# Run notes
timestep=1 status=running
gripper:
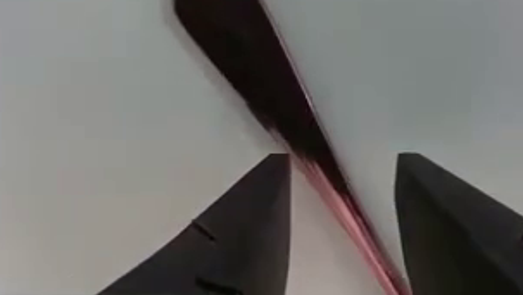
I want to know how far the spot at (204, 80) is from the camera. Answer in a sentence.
Measured from the camera, the spot at (204, 80) is 0.129m away.
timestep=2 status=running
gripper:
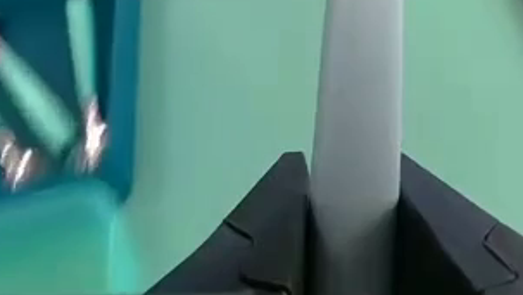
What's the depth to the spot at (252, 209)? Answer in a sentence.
The picture puts the spot at (252, 209) at a depth of 0.083m.
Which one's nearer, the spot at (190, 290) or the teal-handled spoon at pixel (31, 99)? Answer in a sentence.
Of the spot at (190, 290) and the teal-handled spoon at pixel (31, 99), the one in front from the camera's view is the spot at (190, 290).
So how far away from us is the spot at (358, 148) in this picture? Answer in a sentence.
The distance from the camera to the spot at (358, 148) is 0.081m.
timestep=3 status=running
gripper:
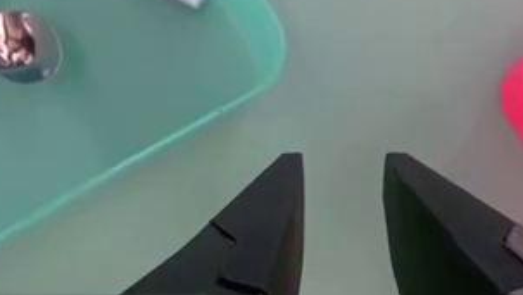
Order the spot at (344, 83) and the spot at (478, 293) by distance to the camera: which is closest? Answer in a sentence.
Comparing the spot at (344, 83) and the spot at (478, 293), the smaller distance from the camera belongs to the spot at (478, 293).
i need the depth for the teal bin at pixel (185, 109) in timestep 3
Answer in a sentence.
Relative to the camera, the teal bin at pixel (185, 109) in timestep 3 sits at a depth of 0.257m.
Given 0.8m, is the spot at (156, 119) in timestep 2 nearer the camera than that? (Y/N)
Y
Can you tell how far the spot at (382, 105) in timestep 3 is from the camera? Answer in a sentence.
The estimated depth of the spot at (382, 105) in timestep 3 from the camera is 0.256m.
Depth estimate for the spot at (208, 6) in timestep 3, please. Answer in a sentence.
The distance from the camera to the spot at (208, 6) in timestep 3 is 0.259m.
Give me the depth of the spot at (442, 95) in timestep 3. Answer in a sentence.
Measured from the camera, the spot at (442, 95) in timestep 3 is 0.255m away.
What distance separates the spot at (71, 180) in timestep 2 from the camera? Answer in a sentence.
In camera coordinates, the spot at (71, 180) in timestep 2 has a depth of 0.340m.
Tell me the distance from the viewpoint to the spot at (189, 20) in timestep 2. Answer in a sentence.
By my estimate, the spot at (189, 20) in timestep 2 is 0.470m from the camera.
